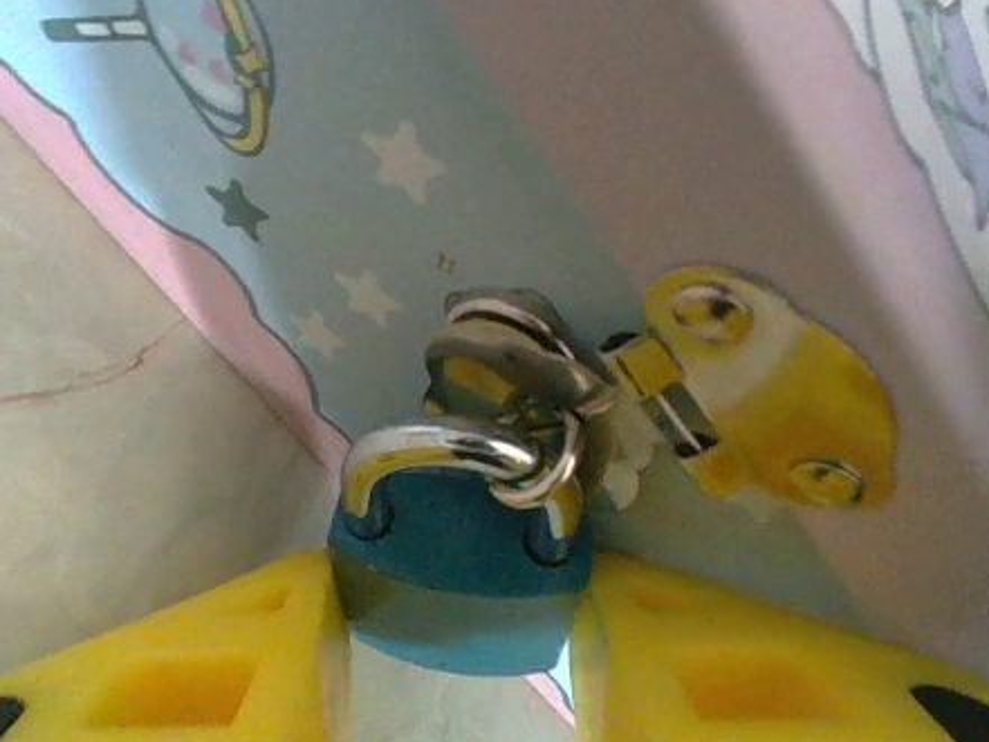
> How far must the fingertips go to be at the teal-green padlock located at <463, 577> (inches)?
About 0.7in
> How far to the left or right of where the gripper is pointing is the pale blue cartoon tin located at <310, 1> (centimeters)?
1.1cm left
